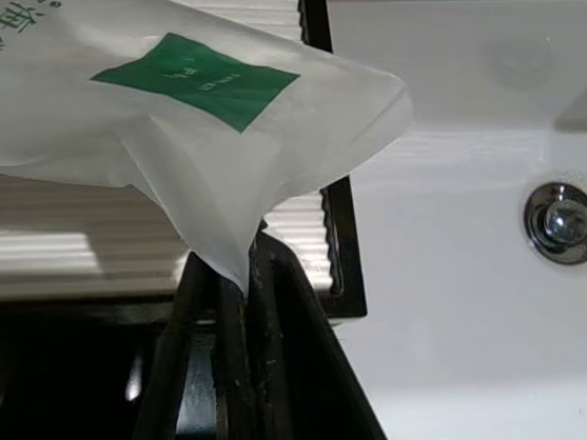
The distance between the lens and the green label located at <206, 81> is 0.12 m.
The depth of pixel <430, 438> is 0.41 m.
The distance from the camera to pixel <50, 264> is 0.17 m.
